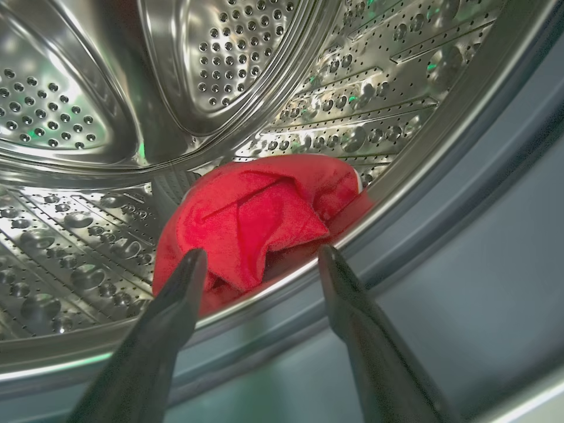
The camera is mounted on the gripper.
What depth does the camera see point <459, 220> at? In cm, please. 9.9 centimetres.
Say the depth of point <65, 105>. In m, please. 0.297 metres.
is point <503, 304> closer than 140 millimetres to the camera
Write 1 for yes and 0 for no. 1
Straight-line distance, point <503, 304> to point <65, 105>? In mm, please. 394 millimetres.
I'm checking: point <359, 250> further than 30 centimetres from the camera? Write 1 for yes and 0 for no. 0
